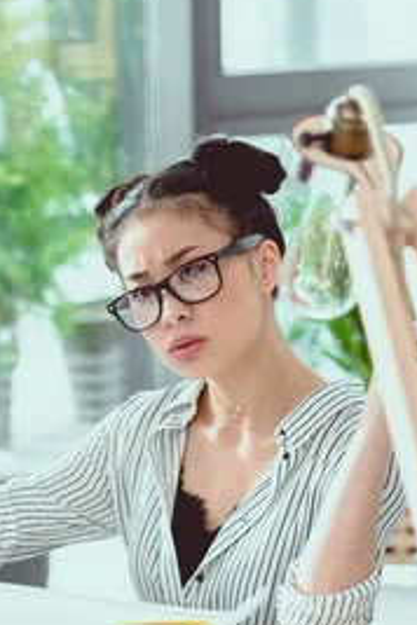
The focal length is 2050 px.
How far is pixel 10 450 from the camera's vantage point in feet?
16.8

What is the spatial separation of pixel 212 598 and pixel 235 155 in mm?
529

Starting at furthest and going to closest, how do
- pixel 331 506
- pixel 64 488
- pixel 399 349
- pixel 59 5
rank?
pixel 59 5 > pixel 64 488 > pixel 331 506 > pixel 399 349

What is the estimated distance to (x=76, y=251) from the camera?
200 inches

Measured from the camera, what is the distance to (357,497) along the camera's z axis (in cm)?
210

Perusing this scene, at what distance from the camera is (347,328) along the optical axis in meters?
4.91

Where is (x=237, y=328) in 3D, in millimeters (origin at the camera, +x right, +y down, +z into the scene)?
(34, 19, 2358)

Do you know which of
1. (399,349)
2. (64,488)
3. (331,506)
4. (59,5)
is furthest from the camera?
(59,5)

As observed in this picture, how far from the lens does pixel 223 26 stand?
524 centimetres

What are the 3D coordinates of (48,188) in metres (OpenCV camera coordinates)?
(-0.39, -0.30, 5.07)

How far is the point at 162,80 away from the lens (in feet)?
16.7

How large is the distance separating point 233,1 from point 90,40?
16.0 inches

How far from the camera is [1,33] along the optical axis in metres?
5.01

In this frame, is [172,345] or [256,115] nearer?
[172,345]

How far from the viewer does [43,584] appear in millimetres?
3404

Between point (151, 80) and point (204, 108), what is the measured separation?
161 millimetres

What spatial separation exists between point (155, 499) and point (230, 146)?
43 cm

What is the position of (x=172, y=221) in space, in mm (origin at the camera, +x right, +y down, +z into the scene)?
(-42, -106, 2383)

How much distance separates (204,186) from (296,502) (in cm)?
39

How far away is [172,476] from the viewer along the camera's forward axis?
8.07 ft

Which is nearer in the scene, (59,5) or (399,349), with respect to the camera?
(399,349)

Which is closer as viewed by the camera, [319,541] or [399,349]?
[399,349]

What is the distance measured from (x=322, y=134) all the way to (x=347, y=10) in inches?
170
